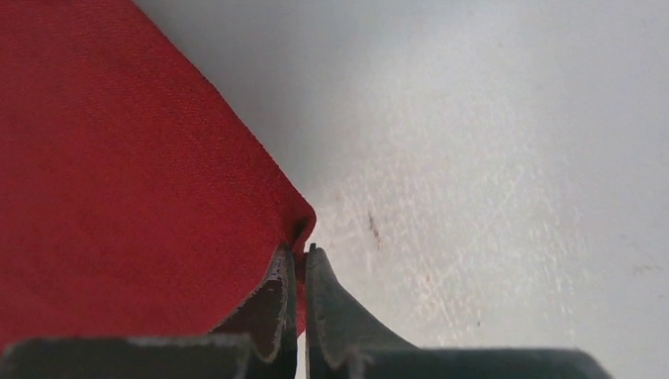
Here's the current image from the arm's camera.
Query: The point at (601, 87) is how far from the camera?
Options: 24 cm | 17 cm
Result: 17 cm
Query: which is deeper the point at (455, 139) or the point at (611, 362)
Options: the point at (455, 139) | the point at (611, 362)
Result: the point at (611, 362)
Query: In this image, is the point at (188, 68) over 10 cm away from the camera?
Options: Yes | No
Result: Yes
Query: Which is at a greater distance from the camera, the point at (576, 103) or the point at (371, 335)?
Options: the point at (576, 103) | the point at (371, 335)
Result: the point at (576, 103)
